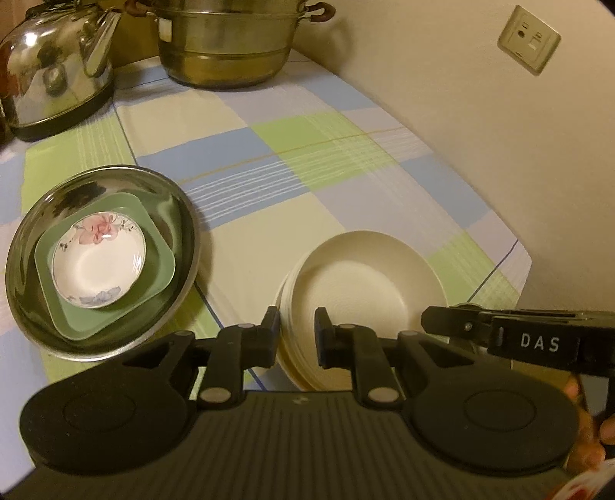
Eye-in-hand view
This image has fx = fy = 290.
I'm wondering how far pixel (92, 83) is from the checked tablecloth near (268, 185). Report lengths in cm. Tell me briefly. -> About 34.7 centimeters, straight-line.
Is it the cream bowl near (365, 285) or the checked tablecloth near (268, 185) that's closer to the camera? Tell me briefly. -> Looks like the cream bowl.
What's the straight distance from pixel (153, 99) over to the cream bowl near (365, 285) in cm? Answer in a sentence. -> My estimate is 44.1 centimeters.
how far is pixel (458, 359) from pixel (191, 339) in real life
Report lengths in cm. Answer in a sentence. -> My estimate is 8.8 centimeters.
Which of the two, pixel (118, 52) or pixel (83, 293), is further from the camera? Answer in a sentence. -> Pixel (118, 52) is more distant.
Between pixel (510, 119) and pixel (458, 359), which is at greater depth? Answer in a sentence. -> Pixel (510, 119) is the more distant one.
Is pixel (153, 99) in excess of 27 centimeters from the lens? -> Yep.
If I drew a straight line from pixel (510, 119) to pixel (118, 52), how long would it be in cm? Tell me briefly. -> Around 75.7 centimeters.
